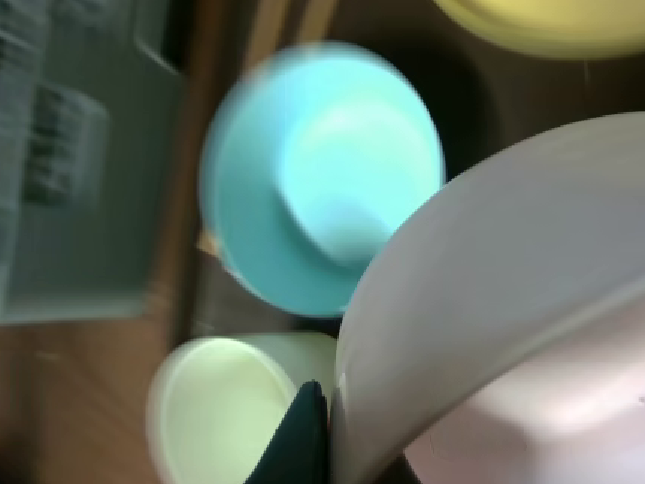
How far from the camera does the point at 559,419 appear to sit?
12.9cm

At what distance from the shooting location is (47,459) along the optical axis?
1.235ft

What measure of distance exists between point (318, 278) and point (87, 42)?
0.576ft

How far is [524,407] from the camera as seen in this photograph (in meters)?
0.13

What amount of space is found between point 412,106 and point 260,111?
0.08 meters

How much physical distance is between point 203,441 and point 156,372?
0.12 meters

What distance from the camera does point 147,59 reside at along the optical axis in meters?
0.29

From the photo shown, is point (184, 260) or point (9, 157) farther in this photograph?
point (184, 260)

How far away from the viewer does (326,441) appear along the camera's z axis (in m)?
0.07

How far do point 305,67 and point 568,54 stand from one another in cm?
11.7

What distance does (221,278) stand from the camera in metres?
0.30

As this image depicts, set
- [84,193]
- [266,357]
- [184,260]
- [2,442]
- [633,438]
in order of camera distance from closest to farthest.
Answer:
[633,438]
[266,357]
[84,193]
[184,260]
[2,442]

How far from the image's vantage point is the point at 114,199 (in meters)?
0.29

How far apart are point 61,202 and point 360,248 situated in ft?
0.54

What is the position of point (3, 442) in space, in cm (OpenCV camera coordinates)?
(-26.6, 16.8, 40.3)

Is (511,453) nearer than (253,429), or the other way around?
(511,453)

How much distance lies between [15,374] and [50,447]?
0.07 metres

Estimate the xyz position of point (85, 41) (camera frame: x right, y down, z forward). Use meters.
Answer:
(-0.125, -0.106, 0.257)

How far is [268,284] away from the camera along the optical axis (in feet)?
0.77

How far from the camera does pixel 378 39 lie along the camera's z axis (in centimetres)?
25.3

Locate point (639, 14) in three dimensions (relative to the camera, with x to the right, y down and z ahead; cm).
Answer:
(13.2, -9.5, 19.9)

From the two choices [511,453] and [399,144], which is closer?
[511,453]

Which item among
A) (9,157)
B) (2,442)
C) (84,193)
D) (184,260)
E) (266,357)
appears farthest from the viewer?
(2,442)
